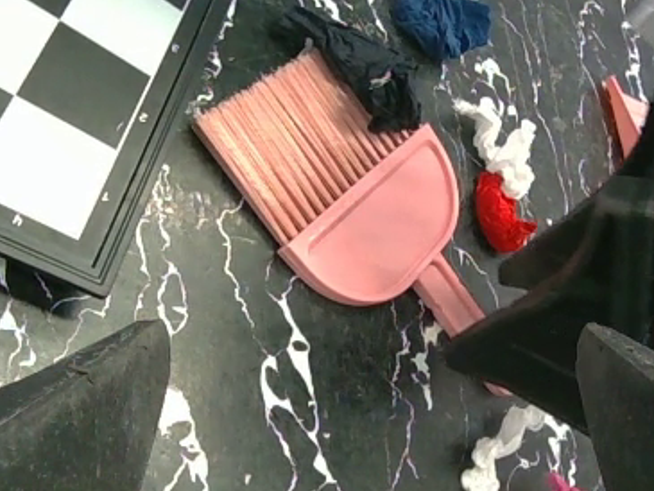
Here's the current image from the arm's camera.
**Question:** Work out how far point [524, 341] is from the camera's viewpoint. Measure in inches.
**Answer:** It's 10.6 in away.

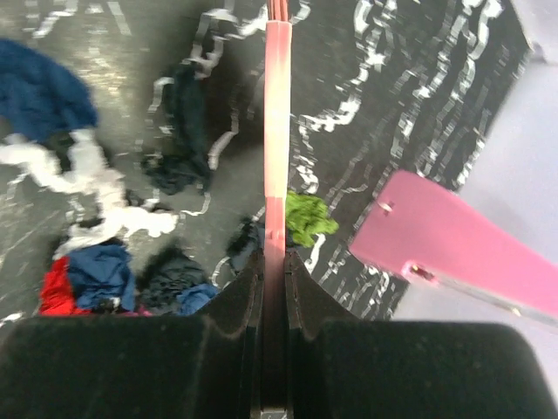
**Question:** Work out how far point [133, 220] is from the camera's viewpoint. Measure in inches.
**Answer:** It's 9.1 in away.

